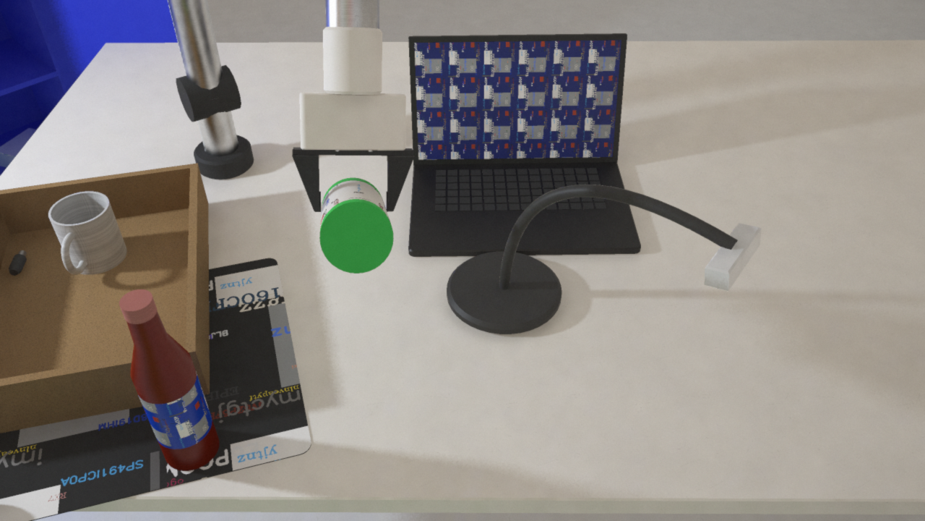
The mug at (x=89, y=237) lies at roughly 1.1 m from the camera.
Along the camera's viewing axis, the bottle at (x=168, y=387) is 0.8 m out.
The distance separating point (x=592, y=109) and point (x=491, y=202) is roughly 0.2 m.
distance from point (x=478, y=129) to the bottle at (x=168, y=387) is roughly 0.7 m
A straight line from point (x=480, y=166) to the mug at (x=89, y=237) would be 0.6 m long.
